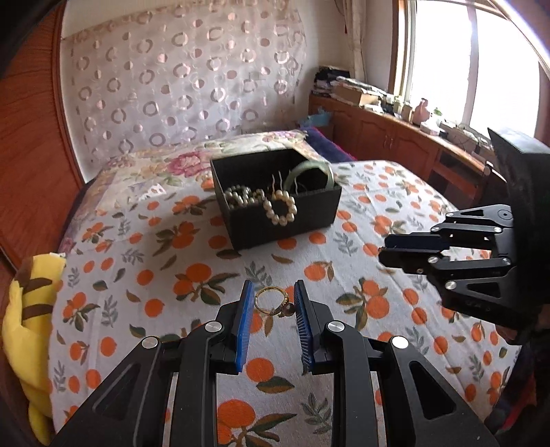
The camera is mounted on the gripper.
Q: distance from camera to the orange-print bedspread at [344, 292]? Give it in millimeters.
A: Approximately 192 millimeters
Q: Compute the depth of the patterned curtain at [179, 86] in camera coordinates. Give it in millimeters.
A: Approximately 1411 millimeters
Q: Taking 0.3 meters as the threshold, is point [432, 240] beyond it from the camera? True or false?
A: False
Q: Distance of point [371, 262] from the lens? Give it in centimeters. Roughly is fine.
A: Approximately 22 centimeters
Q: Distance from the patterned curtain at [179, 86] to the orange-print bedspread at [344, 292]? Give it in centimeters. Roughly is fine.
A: Approximately 206 centimeters
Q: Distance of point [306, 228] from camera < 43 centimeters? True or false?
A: True
